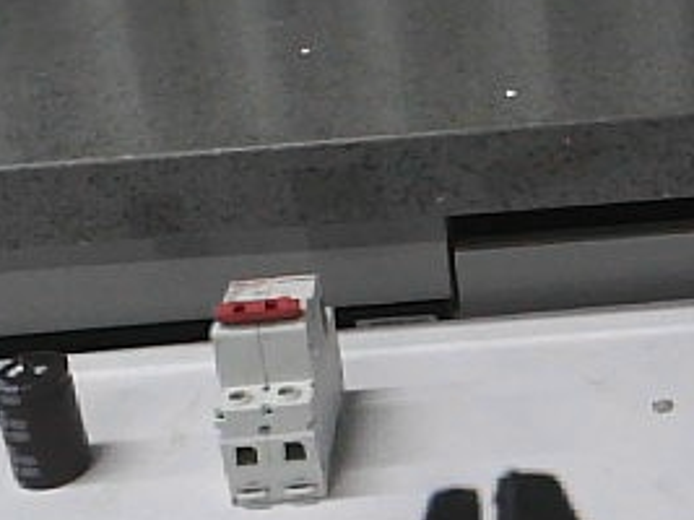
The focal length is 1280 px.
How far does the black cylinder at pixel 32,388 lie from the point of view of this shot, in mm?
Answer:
485 mm
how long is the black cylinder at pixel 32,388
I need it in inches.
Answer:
2.1 in
